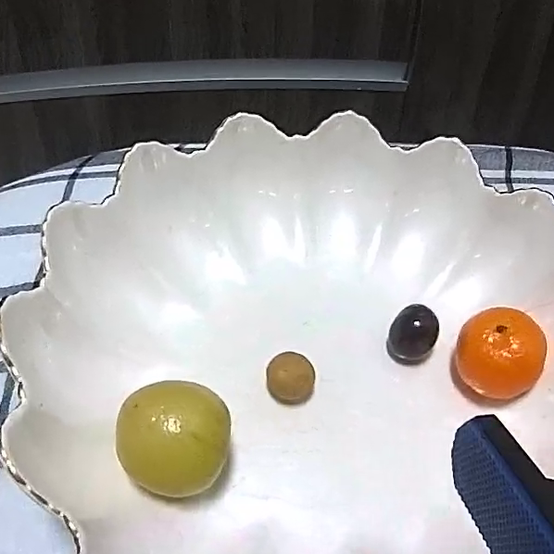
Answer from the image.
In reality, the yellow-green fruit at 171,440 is 1.7 inches wide.
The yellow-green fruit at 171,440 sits 8.1 inches from the camera.
